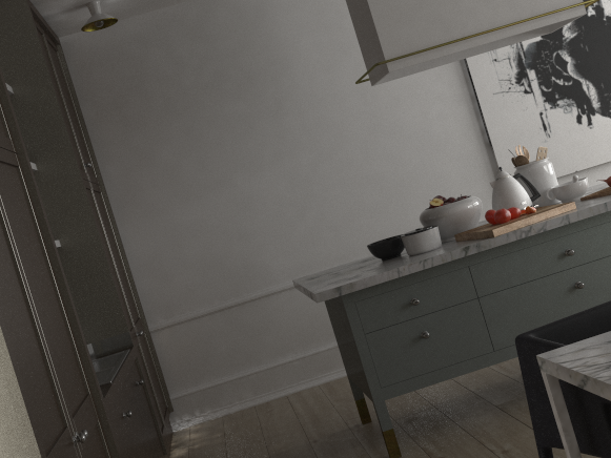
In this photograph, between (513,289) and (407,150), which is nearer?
(513,289)

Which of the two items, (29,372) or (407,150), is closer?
(29,372)

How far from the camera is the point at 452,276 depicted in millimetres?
3692

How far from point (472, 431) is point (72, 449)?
1.84 m

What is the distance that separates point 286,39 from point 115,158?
122 centimetres

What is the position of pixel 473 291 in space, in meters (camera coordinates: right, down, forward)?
(0.66, 0.25, 3.70)

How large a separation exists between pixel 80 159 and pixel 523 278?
2.36 meters

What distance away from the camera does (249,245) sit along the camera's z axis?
5466 mm

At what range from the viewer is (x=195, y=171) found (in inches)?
214

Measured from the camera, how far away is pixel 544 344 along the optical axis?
90.2 inches

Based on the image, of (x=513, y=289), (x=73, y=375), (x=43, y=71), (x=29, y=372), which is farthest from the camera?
(x=43, y=71)

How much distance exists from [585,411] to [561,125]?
370 cm

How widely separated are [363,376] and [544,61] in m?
2.74

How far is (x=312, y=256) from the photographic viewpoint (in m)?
5.51

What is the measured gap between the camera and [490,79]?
558cm

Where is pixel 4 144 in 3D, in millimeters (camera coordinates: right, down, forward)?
(-901, -254, 2766)

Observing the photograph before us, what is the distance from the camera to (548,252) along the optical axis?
373 cm

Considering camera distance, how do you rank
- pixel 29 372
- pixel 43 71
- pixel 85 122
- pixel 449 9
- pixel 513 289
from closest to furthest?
pixel 29 372 → pixel 513 289 → pixel 449 9 → pixel 43 71 → pixel 85 122

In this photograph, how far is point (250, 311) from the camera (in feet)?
17.9

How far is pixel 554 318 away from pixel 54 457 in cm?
222

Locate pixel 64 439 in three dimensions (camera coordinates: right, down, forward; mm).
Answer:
(-612, 536, 2360)

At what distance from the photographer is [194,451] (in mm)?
4774

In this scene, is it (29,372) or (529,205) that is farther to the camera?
(529,205)
